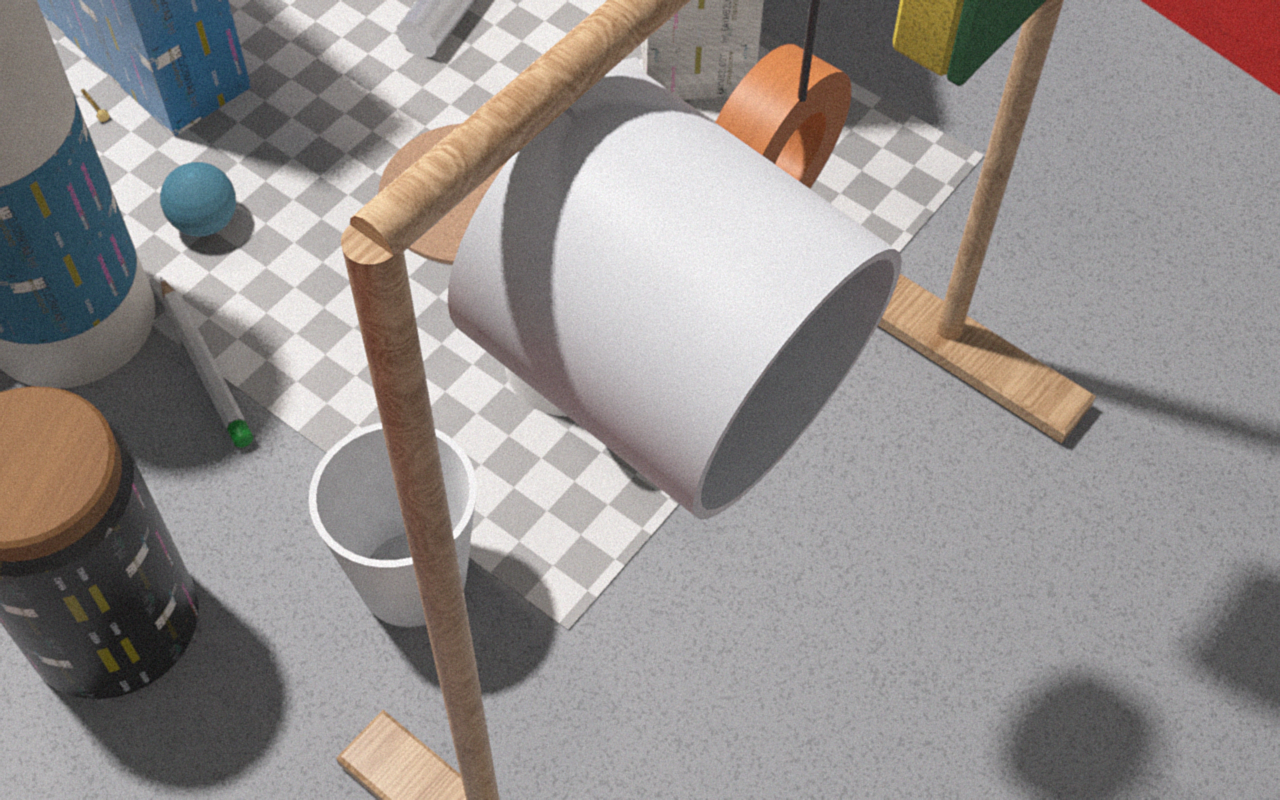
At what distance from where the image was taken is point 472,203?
91.8 centimetres

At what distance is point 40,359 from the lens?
2.730ft

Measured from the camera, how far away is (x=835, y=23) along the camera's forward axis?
1.002 meters

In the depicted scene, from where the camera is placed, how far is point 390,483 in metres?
0.777

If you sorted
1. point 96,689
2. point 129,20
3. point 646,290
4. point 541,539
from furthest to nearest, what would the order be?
1. point 129,20
2. point 541,539
3. point 96,689
4. point 646,290

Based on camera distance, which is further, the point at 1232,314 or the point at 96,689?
the point at 1232,314

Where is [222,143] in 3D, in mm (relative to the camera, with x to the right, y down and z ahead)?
(-236, -145, 944)

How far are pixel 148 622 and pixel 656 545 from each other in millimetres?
239

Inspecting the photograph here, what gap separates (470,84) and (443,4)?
0.049m

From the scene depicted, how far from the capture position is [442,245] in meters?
0.902

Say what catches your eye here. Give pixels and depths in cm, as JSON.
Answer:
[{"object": "pencil", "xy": [206, 366], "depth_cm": 85.2}, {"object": "mug", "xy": [669, 289], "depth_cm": 37.8}]

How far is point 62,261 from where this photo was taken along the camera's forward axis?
0.781 metres

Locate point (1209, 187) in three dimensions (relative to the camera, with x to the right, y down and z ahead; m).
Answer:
(0.320, -0.119, 0.937)

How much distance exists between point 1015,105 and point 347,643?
1.275ft

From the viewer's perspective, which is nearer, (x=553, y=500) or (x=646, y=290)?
(x=646, y=290)

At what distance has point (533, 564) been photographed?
804 mm

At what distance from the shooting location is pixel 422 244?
0.902 m

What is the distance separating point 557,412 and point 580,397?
17.68 inches
